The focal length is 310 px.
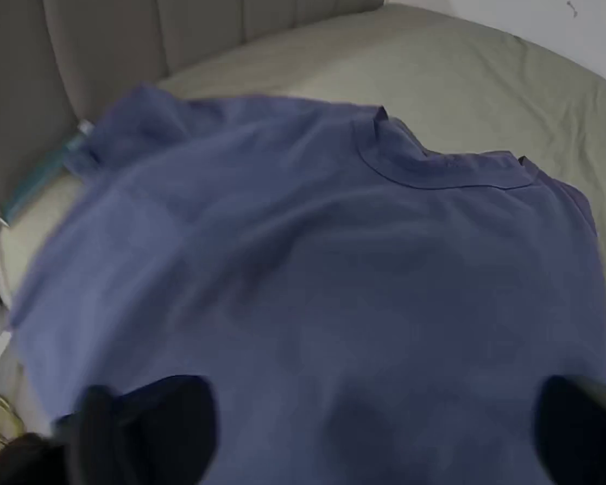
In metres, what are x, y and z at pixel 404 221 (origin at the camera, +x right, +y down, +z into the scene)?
(0.064, -0.013, 0.188)

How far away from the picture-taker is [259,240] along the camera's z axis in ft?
0.615

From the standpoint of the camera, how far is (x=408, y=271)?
0.168 metres

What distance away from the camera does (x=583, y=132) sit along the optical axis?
26.2 centimetres

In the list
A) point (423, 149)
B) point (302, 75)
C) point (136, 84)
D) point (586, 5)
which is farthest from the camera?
point (586, 5)

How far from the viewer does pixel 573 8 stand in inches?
18.20

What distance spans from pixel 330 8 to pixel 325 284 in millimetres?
733

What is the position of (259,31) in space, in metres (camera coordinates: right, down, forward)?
(-0.103, -0.397, 0.505)

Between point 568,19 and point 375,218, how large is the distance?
0.984 m

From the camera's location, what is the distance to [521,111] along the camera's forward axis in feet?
0.927

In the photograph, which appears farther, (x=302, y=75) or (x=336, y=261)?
(x=302, y=75)

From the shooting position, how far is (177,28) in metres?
0.381

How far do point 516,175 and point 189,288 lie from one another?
25.2 centimetres

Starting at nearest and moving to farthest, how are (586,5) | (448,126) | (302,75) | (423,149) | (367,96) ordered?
1. (423,149)
2. (448,126)
3. (367,96)
4. (302,75)
5. (586,5)

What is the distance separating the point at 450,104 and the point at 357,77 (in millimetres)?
112

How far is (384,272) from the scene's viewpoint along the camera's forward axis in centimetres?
16.9

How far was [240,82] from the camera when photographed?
331 mm

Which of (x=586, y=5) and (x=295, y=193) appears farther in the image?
(x=586, y=5)

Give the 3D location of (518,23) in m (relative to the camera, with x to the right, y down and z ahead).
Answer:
(0.604, -0.680, 0.611)

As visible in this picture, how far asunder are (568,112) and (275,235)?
0.427m

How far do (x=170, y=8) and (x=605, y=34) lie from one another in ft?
3.541

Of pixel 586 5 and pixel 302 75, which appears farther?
pixel 586 5

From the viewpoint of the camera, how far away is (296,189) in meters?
0.207
